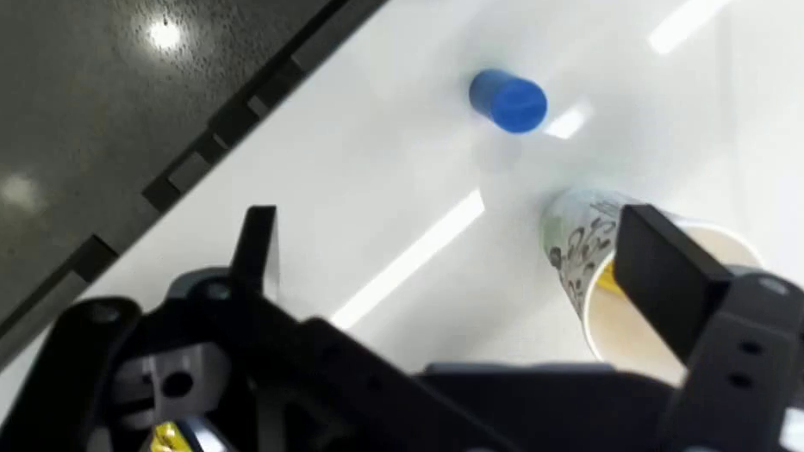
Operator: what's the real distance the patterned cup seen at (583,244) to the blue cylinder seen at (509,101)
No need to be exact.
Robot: About 8 cm.
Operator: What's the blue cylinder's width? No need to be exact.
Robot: About 3 cm.
